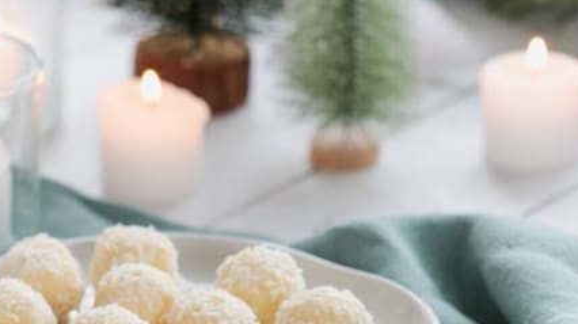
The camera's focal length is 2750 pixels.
how far between the white pillar candle located at (533, 109) and the coconut snowball truffle located at (132, 251) 8.4 inches
how long is the coconut snowball truffle located at (132, 251) 1.1 inches
Could you figure out which of the coconut snowball truffle located at (132, 251) and the white pillar candle located at (533, 109) is farther away? The white pillar candle
Give me a length estimate for the round wooden trunk stand located at (200, 65). 1.9 inches
